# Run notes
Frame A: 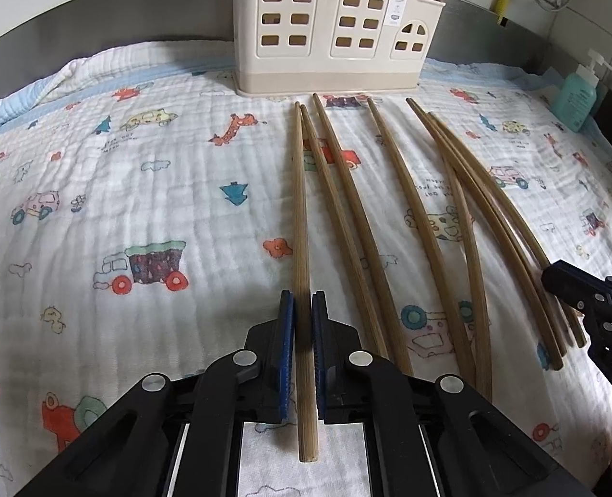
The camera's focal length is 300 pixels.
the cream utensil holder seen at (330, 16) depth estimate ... 7.0 in
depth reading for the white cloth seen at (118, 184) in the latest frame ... 6.3 in
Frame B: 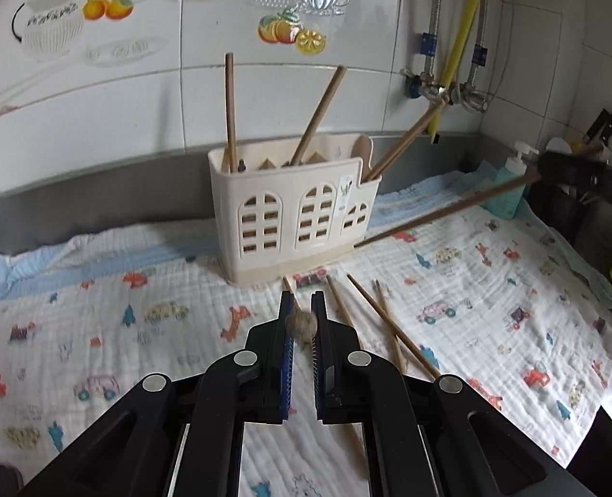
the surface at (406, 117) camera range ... 19.2 in
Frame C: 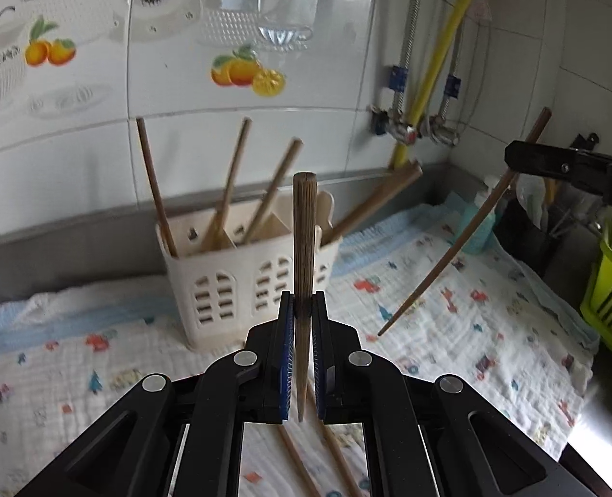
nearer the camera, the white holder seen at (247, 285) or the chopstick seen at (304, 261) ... the chopstick
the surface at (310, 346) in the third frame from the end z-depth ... 4.7 in
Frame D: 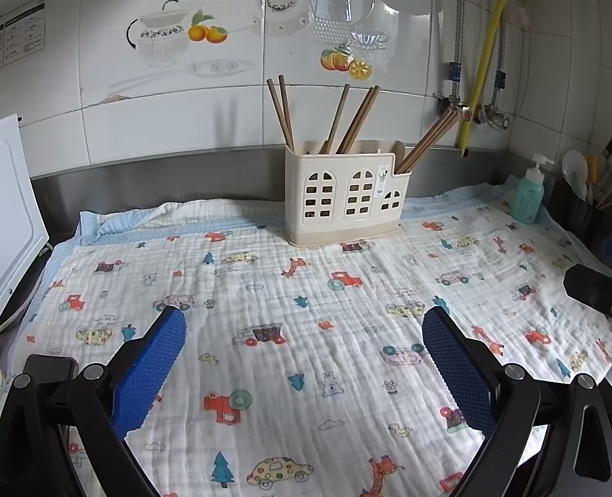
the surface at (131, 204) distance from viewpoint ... 18.2 in
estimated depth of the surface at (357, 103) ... 19.5 in
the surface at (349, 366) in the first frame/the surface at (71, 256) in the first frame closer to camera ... the surface at (349, 366) in the first frame
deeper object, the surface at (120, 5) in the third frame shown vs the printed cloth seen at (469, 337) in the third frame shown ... the printed cloth seen at (469, 337) in the third frame shown
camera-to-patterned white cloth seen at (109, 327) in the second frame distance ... 10.2 in
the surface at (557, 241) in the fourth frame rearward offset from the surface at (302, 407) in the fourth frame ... 9.5 in
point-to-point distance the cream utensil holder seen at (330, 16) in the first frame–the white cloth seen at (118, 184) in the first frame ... 7.8 in
